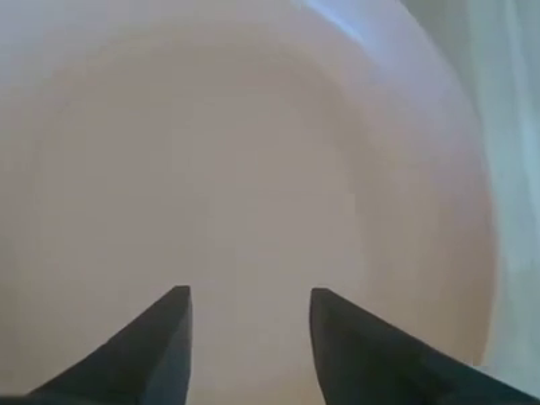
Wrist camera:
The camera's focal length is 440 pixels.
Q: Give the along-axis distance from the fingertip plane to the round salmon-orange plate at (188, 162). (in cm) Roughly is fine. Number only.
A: 10
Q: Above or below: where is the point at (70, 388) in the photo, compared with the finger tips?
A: below
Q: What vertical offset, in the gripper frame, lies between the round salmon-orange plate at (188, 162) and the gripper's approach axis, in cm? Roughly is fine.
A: up: 2
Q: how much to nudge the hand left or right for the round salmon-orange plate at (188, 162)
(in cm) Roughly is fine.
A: left: 2
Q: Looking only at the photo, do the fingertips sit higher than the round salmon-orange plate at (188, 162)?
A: no
